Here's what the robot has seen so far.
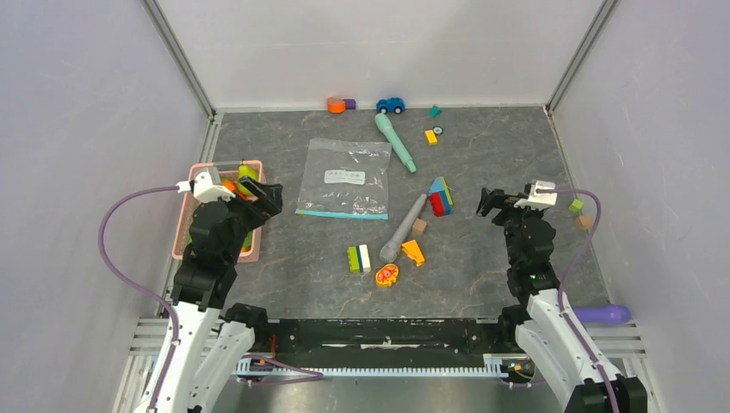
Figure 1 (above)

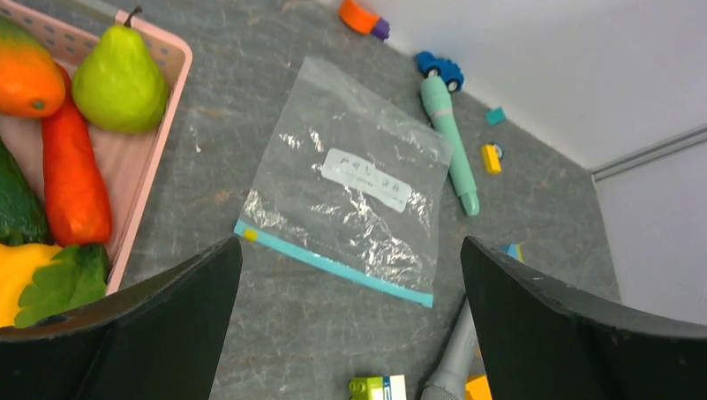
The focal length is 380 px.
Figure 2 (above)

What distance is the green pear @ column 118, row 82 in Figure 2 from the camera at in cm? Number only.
30.9
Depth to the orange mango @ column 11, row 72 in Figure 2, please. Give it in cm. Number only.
27.0
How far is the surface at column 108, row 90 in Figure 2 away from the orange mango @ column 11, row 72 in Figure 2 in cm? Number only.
5.9
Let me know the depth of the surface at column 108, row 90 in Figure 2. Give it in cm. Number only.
30.9
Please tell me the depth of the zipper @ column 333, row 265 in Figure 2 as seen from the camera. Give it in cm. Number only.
44.0
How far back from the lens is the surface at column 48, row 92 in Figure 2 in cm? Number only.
28.3
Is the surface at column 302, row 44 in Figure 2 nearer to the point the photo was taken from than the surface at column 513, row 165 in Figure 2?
yes
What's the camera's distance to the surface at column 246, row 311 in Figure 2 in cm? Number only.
37.4
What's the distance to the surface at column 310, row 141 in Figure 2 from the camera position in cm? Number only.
48.5
